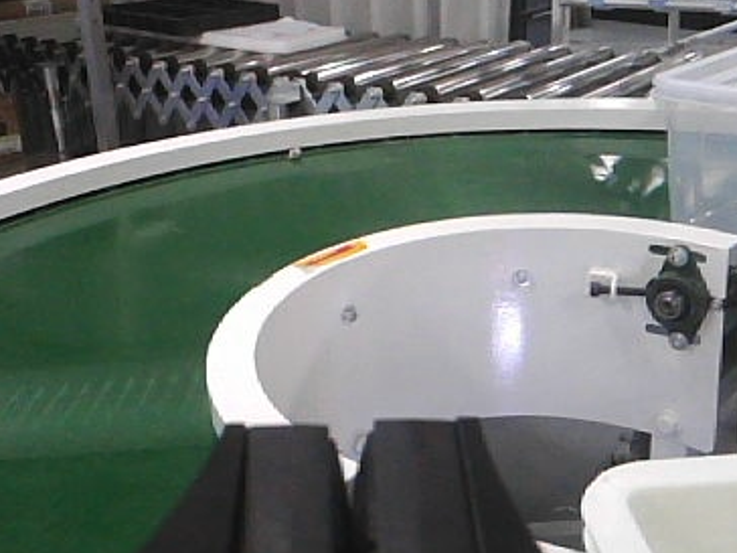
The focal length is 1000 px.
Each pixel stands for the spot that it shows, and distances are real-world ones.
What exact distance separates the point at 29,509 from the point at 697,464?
514 millimetres

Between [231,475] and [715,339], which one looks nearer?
[231,475]

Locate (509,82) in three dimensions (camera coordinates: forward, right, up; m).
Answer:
(2.023, 0.288, 0.397)

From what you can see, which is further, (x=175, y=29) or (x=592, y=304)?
(x=175, y=29)

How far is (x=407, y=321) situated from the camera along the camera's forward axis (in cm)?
104.0

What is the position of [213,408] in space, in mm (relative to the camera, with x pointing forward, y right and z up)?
(748, -115, -99)

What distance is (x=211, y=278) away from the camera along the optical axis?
1.06 metres

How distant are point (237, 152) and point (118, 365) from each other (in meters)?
0.65

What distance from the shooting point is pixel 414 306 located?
1.04 metres

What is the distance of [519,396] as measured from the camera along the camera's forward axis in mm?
1084

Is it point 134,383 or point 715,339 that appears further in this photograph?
point 715,339

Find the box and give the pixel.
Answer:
[636,527]

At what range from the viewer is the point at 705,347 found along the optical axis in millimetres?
1012

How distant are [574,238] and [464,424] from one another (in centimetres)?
94.9

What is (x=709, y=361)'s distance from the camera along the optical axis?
101.5cm

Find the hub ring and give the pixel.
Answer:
[677,296]

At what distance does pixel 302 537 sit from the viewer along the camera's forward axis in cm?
10.1

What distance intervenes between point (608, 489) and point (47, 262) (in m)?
0.93

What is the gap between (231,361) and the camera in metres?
0.80
